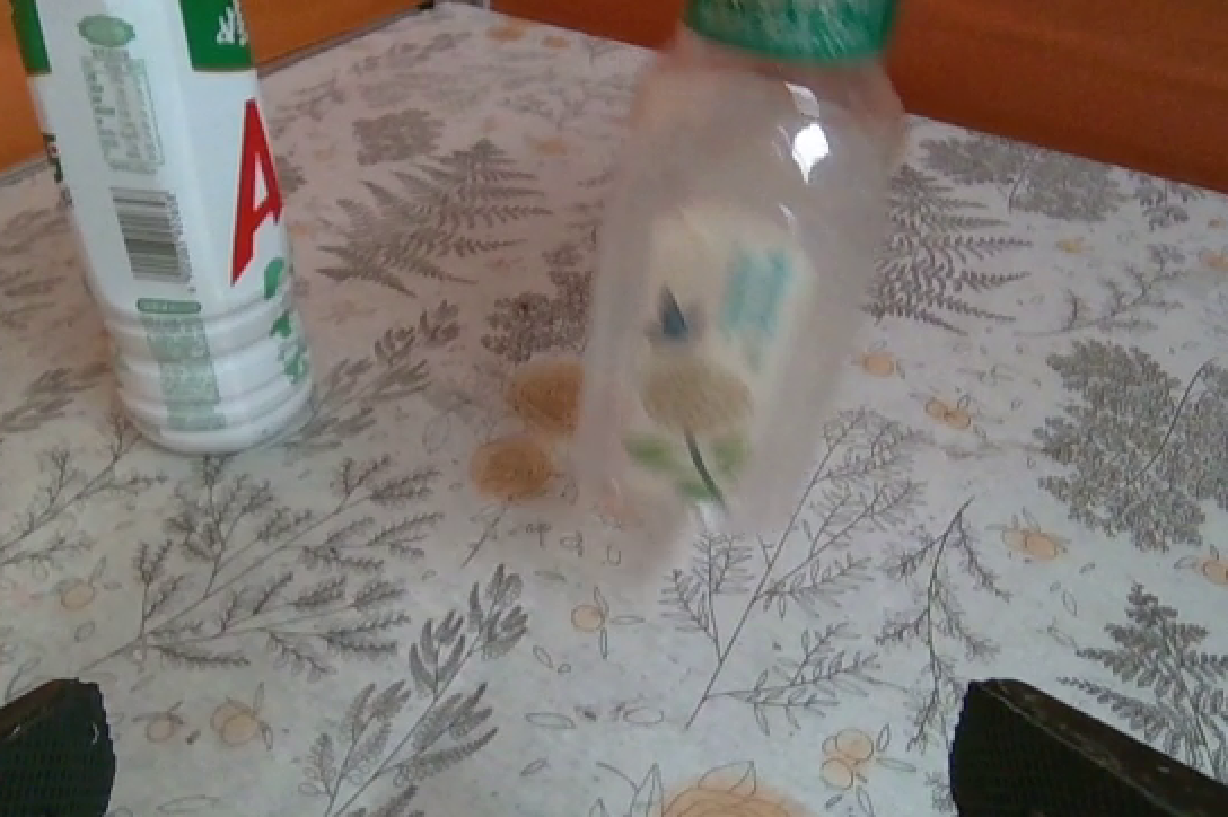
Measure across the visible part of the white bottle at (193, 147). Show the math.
Real size: about 5.7 cm
Edges: (59, 181), (267, 129)
Size in the image = sqrt((267 - 59)^2 + (181 - 129)^2) = 214 px
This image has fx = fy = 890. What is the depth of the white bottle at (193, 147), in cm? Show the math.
Depth = focal length * real size / size in the image = 890 * 5.7 / 214 = 23.7 cm
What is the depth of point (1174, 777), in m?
0.068
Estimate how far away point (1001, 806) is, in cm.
8.5
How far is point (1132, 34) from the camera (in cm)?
48.5
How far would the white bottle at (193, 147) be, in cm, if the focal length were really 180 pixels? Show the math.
Depth = focal length * real size / size in the image = 180 * 5.7 / 214 = 4.8 cm
